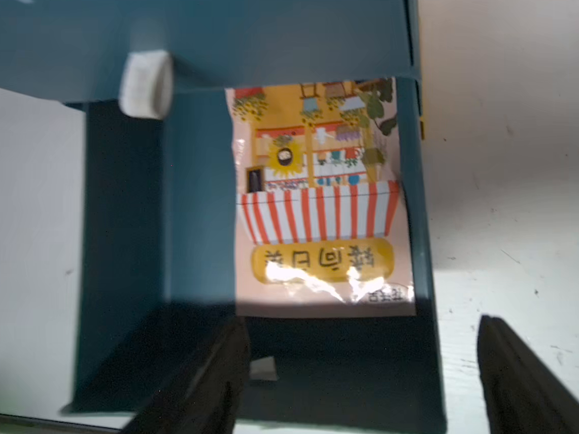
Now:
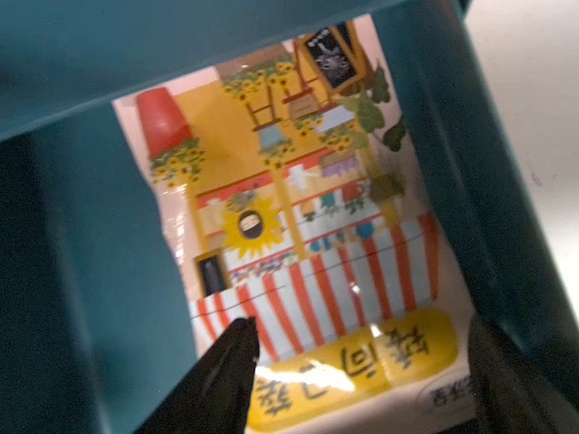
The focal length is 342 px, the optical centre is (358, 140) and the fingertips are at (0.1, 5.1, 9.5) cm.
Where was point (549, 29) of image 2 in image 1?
[538, 20]
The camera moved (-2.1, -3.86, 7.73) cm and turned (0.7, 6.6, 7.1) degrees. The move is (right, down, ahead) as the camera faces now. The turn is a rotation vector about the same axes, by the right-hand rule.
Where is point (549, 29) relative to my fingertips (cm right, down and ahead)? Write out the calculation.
In image 1: (538, 20)
Lens distortion: small
Without the rotation = (538, 20) rotated by (-0.7, -6.6, -7.1) degrees = (475, 13)
Parallax in x = 475 − 549 = -74 px
Pixels from centre = 475 − 358 = 117 px
Depth = (focal length × move right − pixels from centre × move ahead) / parallax = (342 × (-2.1) − 117 × 7.73) / (-74) = (-718.2 − 904.41) / (-74) = -1622.61 / (-74) = 21.9 cm
Right of the camera ≈ 12.3 cm
Down from the camera ≈ -6.6 cm
From the fingertips = (right, down, depth) − fingertips = (12.3, -6.6, 21.9) − (0.1, 5.1, 9.5) = (12.2, -11.7, 12.4) cm
Would the fingertips close on that exact spot? no
